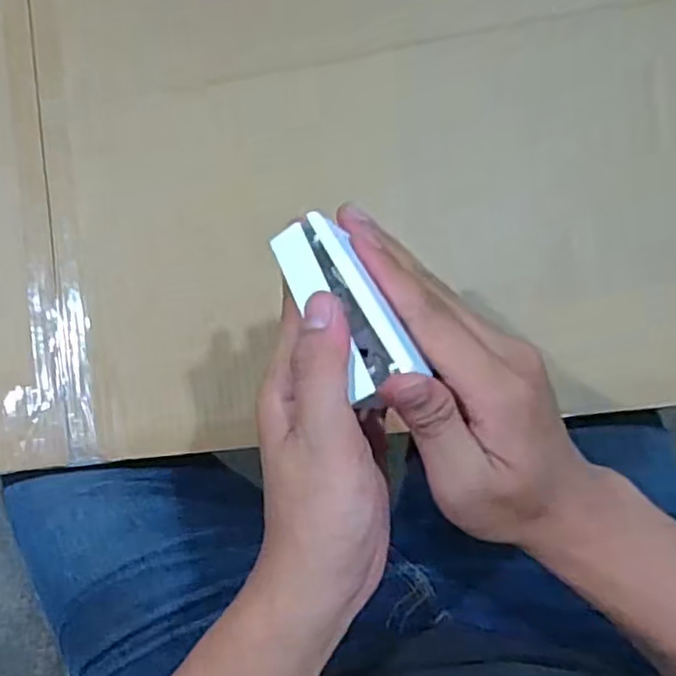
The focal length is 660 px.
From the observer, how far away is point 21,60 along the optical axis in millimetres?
497

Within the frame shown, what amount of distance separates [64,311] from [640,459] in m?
0.436

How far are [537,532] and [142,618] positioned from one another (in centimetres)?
24.4

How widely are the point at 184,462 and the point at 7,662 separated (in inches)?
37.20

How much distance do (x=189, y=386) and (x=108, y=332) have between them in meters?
0.074

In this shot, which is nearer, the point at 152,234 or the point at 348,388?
the point at 348,388

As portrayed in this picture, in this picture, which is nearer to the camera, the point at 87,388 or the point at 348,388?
the point at 348,388

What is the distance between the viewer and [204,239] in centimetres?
49.5

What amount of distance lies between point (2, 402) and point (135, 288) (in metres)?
0.132

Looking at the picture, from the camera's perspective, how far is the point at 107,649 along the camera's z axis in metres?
0.403

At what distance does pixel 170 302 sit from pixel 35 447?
147mm

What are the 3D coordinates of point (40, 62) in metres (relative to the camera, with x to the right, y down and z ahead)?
(-0.233, -0.213, 0.498)

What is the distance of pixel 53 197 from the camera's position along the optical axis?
0.483 meters

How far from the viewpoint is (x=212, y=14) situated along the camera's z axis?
52.8 centimetres

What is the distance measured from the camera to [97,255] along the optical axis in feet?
1.586

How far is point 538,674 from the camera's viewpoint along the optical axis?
0.321 metres

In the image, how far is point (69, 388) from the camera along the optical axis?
1.521ft

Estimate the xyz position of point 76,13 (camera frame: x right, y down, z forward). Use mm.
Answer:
(-204, -247, 504)

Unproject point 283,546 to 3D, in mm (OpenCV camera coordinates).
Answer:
(-25, 91, 283)

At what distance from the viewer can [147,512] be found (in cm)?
45.1
